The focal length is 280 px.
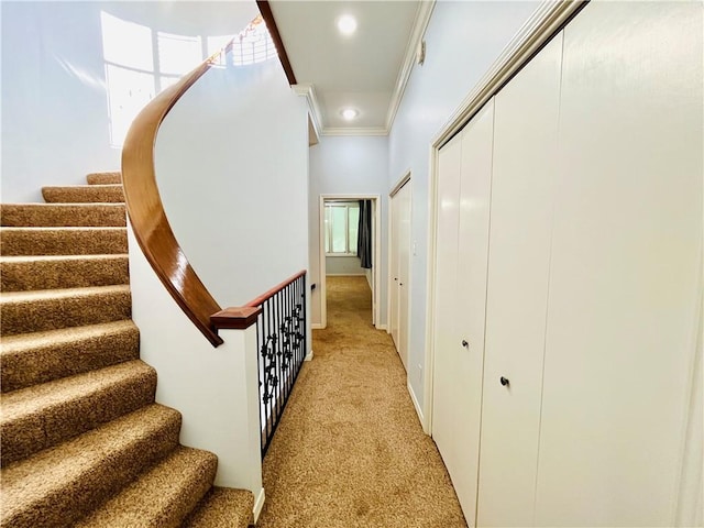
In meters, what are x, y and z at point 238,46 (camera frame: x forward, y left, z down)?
(2.99, 1.22, -2.33)

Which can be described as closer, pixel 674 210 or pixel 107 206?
pixel 674 210

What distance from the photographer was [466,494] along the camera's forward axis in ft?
4.40

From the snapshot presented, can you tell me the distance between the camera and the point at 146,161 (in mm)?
1473

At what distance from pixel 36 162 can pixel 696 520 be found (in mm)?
4131

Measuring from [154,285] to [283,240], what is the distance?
6.10 ft

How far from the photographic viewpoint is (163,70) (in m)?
3.52

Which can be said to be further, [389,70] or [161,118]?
[389,70]

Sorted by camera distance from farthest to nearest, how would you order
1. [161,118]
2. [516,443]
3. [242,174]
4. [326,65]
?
[242,174] → [326,65] → [161,118] → [516,443]

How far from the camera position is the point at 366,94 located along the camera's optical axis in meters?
3.06

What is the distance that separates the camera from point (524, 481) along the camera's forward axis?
91 cm

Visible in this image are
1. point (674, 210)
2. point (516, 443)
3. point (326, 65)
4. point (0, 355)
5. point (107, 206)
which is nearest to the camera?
point (674, 210)

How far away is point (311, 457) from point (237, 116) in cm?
328

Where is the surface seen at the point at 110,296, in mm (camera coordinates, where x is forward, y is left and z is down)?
(1562, 1349, 181)

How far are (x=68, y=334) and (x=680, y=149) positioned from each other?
86.2 inches

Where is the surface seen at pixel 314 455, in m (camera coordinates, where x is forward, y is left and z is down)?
(1.75, 0.24, 1.20)

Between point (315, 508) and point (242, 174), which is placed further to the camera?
point (242, 174)

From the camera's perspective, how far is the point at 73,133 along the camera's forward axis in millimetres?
2797

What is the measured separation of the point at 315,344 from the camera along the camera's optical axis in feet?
11.8

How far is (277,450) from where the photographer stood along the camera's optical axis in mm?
1797

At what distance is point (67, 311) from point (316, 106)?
3003 millimetres

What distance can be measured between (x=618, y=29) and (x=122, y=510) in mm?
2006

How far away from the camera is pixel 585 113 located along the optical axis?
0.66 metres
